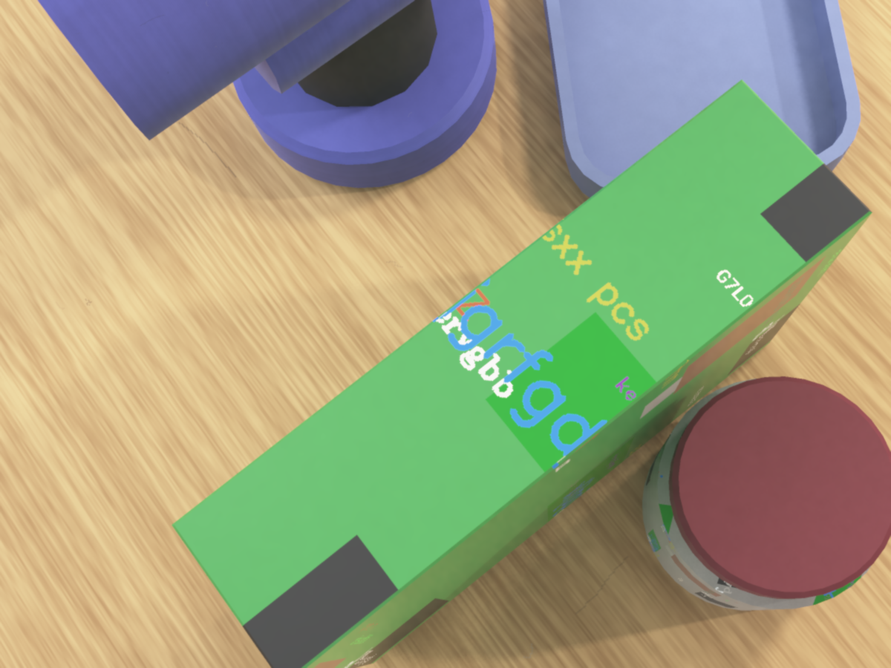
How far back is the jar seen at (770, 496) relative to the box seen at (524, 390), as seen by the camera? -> 5.2 cm
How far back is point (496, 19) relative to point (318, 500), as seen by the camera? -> 21.2 cm
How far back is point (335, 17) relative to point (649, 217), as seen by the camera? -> 5.9 cm
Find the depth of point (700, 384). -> 41.4 cm
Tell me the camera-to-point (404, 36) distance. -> 45.1 cm
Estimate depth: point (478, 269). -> 50.1 cm
